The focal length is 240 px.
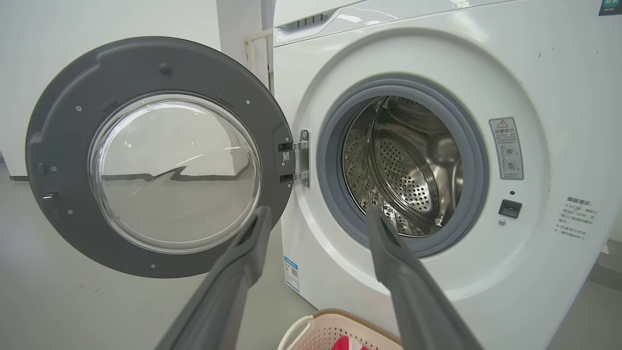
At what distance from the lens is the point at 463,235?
1.181 ft

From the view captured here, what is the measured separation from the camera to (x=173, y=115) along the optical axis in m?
0.396

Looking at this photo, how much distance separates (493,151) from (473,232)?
0.125 metres

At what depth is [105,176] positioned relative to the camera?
0.381 metres

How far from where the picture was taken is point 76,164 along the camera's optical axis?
1.181ft

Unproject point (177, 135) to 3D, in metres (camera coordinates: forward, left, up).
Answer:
(0.406, 0.225, 0.067)

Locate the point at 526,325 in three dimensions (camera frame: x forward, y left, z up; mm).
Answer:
(304, -299, -208)

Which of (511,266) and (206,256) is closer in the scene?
(511,266)

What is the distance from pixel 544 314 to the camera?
28.7 centimetres

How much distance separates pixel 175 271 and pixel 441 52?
600 millimetres

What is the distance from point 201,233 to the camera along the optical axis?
1.558 feet

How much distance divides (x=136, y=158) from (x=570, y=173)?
1.948 ft

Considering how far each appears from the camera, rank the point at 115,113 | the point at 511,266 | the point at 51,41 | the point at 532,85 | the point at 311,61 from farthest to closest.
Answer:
the point at 51,41
the point at 311,61
the point at 115,113
the point at 511,266
the point at 532,85

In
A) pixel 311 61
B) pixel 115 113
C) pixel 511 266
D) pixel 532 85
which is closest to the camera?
pixel 532 85

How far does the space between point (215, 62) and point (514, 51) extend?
16.84 inches

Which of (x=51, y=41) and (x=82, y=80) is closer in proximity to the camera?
(x=82, y=80)

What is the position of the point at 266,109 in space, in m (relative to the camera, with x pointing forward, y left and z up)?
(0.477, 0.083, 0.130)

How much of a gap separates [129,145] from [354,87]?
1.308ft

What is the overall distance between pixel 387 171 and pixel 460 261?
0.409m

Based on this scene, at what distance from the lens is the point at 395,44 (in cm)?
35.5

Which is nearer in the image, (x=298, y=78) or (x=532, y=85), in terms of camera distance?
(x=532, y=85)

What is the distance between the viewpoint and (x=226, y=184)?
46.9 centimetres

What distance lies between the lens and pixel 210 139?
431mm
